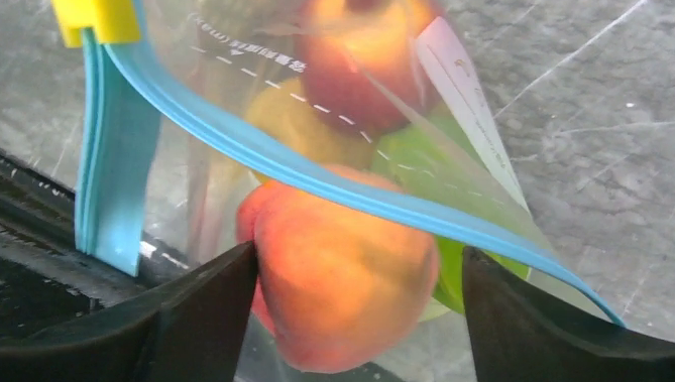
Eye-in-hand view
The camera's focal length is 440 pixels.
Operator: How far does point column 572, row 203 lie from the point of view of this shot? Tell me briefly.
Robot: Depth: 28.5 cm.
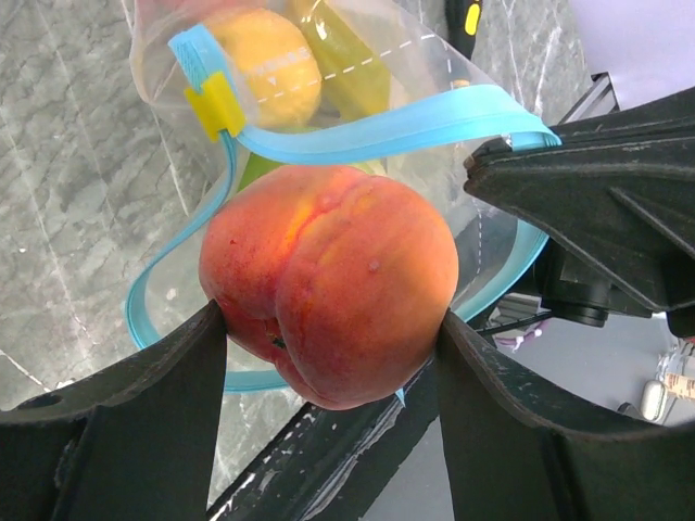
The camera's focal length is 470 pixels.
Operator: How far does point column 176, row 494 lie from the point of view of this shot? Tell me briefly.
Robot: Depth: 9.7 cm.
